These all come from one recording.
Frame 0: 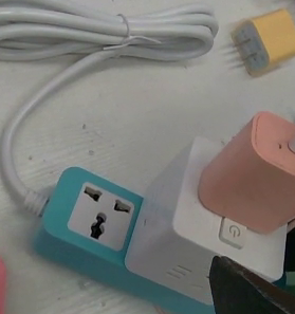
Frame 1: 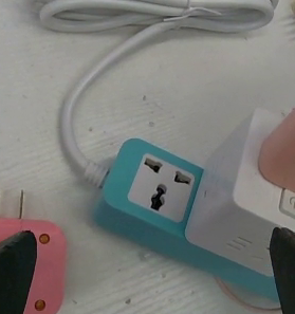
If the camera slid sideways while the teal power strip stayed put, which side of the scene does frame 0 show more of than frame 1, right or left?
right
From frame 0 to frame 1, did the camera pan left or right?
left
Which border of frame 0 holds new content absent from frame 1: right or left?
right
